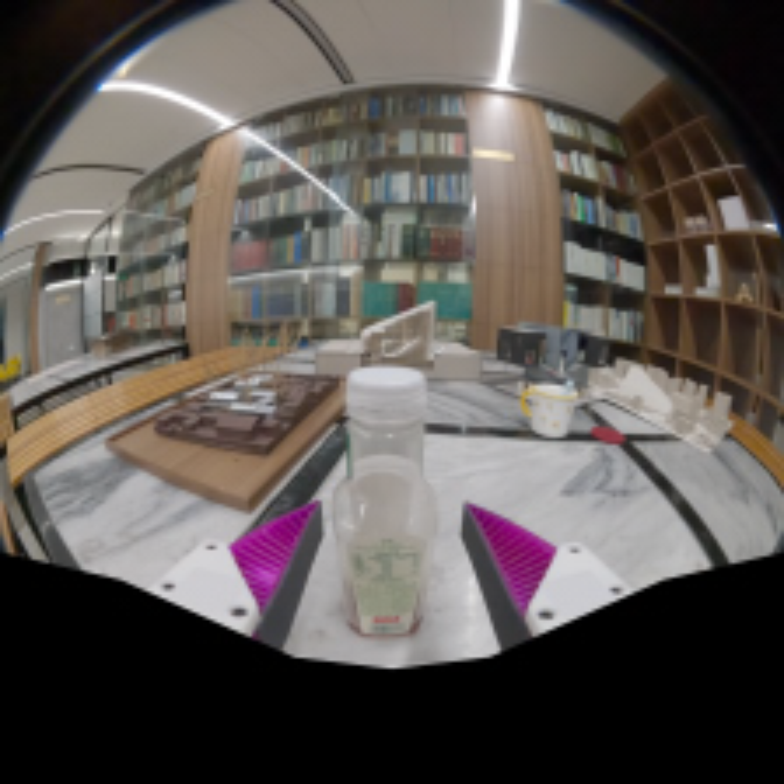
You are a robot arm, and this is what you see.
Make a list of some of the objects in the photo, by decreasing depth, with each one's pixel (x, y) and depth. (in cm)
- wooden bookshelf: [355, 208], 222.6 cm
- wooden board: [519, 260], 211.8 cm
- wooden bookshelf: [568, 187], 197.6 cm
- white architectural model: [407, 337], 103.8 cm
- red object: [607, 435], 54.4 cm
- white yellow mug: [551, 407], 53.8 cm
- brown architectural model: [246, 414], 52.5 cm
- wooden board: [236, 481], 36.8 cm
- clear plastic bottle: [383, 512], 15.5 cm

